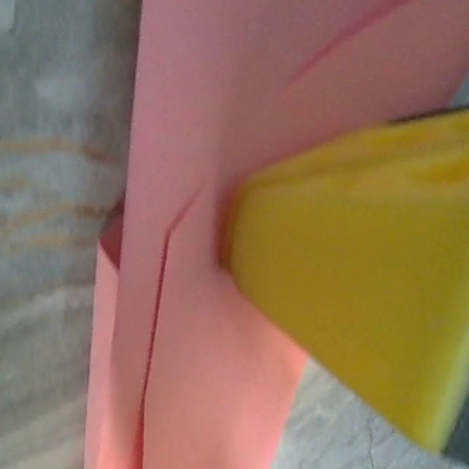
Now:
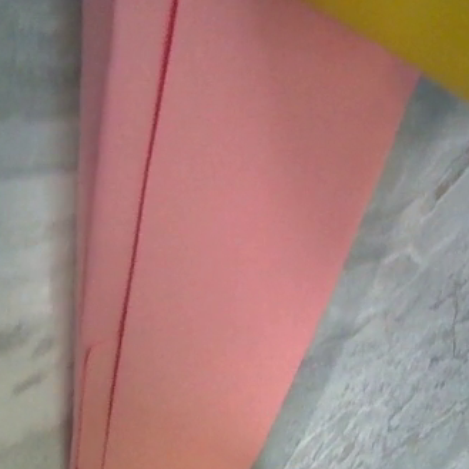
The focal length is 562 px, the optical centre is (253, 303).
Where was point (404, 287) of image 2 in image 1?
[316, 439]
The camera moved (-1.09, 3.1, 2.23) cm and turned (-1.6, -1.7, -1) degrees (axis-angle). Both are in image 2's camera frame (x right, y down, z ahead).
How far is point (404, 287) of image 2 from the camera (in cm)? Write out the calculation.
Match in image 1: (316, 439)
Lens distortion: small
Without the rotation = (316, 439) rotated by (1.6, 1.7, 1) degrees = (330, 424)
Disparity in y = 424 - 287 = 137 px
Pixels from centre = 424 - 303 = 121 px
Depth = (focal length · move down - pixels from centre · move ahead) / disparity = (562 · 3.1 - 121 · 2.23) / 137 = (1742.2 - 269.83) / 137 = 1472.37 / 137 = 10.7 cm
